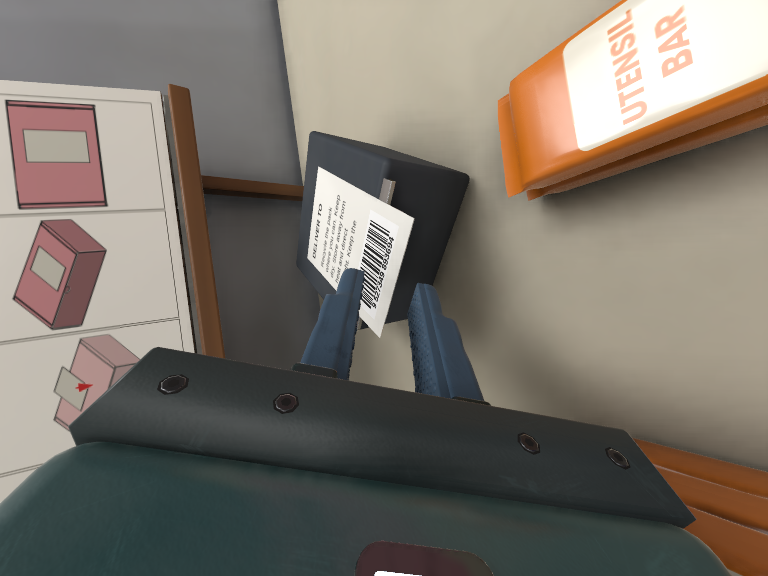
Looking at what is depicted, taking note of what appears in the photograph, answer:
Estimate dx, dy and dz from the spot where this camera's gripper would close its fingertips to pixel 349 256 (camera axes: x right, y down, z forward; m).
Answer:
(-0.025, -0.024, 0.044)

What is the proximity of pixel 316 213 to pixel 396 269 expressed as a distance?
105 millimetres

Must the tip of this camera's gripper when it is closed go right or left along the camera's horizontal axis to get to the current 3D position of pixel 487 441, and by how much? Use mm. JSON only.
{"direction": "right", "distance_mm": 19}

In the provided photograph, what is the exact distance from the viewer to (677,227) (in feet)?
0.409

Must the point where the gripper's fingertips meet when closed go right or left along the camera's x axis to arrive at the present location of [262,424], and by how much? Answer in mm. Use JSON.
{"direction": "left", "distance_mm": 23}

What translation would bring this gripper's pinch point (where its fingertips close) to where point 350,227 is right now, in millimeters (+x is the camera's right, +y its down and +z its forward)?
(-24, -42, 39)

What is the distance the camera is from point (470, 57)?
19.4 cm

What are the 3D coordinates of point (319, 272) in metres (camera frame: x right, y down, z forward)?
(-0.053, -0.013, 0.240)

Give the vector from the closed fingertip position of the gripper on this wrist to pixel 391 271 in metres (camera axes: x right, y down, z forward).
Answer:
(0.003, -0.012, 0.011)

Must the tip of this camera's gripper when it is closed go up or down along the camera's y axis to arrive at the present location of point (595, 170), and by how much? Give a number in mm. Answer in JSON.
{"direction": "up", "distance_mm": 55}

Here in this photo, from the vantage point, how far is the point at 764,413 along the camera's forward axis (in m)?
0.111

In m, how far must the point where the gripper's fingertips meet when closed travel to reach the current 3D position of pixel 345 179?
0.088

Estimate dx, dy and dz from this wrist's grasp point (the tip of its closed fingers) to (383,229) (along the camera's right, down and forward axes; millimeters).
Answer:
(-2, -36, 12)

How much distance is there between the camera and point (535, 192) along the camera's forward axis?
0.157 metres

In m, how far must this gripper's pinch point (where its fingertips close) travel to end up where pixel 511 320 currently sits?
0.091

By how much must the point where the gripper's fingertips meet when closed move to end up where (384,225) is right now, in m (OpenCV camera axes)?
(-0.001, -0.038, 0.011)

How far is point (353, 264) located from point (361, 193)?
1.79 inches

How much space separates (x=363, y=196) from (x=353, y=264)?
44 mm

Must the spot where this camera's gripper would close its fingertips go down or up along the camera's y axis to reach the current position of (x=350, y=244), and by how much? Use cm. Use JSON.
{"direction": "up", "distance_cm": 3.1}

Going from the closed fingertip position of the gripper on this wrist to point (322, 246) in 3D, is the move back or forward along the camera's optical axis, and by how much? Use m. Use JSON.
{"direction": "forward", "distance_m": 0.076}
